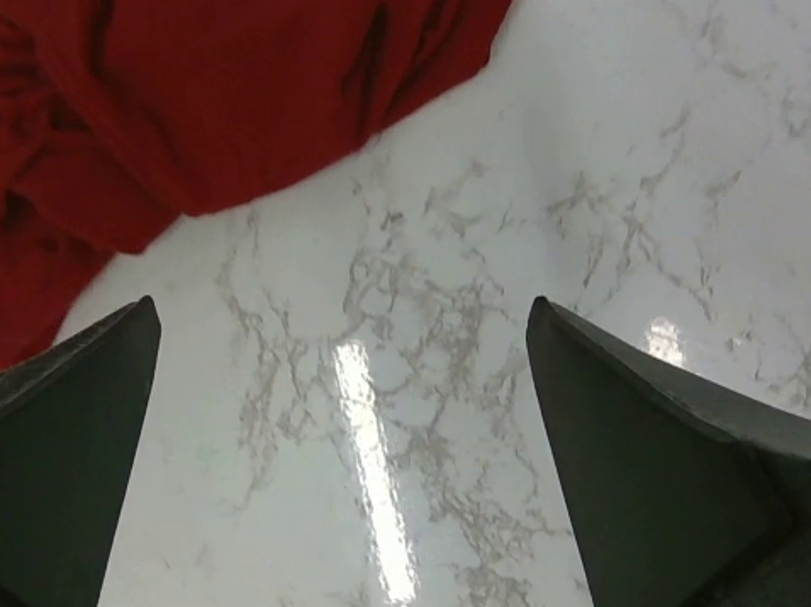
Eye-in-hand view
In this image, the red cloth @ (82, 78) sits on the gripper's left.
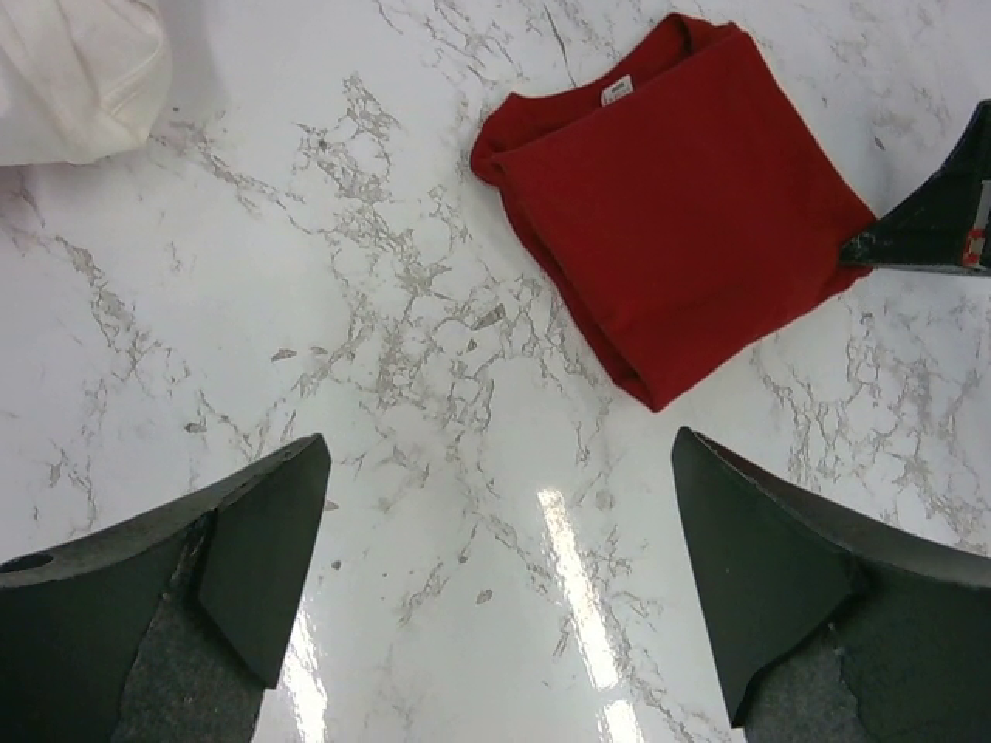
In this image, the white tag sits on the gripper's right.
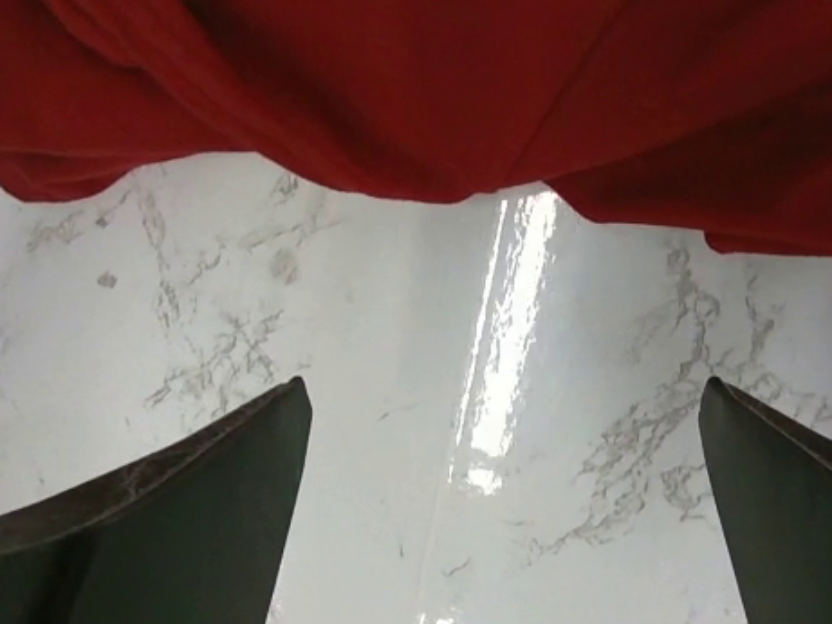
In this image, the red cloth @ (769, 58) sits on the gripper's right.
